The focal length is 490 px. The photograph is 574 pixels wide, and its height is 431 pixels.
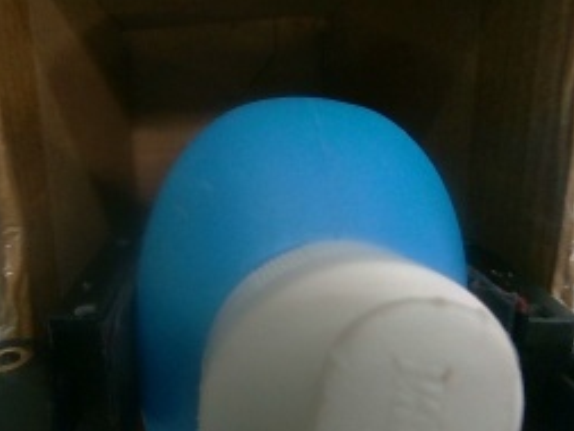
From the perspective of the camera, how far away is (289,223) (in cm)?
6.9

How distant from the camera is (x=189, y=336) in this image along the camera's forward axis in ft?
0.232

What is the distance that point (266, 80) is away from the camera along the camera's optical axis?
23.3cm

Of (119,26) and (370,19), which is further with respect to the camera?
(119,26)

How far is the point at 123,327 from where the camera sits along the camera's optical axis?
7.4cm

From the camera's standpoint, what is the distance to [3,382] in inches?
2.33

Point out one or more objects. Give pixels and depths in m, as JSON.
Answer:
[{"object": "white cap", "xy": [361, 357], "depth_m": 0.052}]

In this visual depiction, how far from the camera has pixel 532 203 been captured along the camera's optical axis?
9.5 centimetres

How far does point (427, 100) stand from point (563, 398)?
8.1 centimetres

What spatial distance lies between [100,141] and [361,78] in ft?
0.309

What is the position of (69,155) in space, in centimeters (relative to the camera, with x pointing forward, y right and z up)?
(11.5, -5.3, 1.5)

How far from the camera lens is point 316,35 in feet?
0.761

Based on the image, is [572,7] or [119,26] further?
[119,26]

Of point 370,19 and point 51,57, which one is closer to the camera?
point 51,57

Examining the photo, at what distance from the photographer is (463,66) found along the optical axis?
116 mm

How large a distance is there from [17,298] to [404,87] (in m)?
0.107

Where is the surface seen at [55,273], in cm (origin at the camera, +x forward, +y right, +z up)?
(8.0, -3.9, -1.0)
